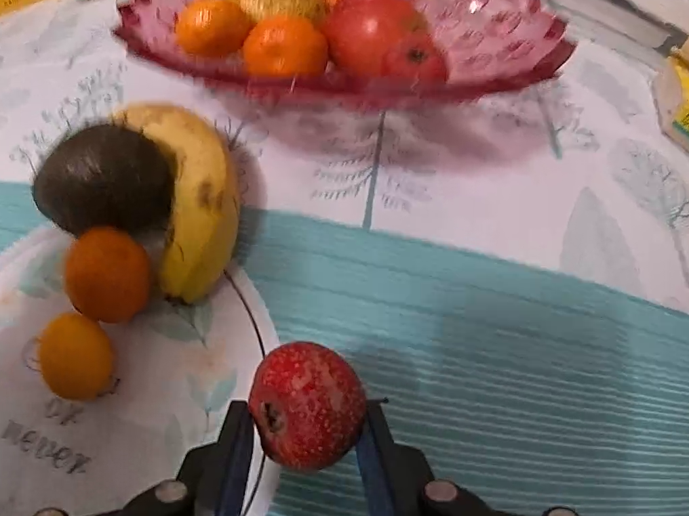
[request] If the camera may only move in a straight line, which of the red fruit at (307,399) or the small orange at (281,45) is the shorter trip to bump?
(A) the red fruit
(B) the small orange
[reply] (A) the red fruit
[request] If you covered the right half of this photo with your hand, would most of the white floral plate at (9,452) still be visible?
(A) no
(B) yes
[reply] (B) yes
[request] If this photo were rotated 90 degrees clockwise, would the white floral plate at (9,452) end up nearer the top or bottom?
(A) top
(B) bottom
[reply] (A) top
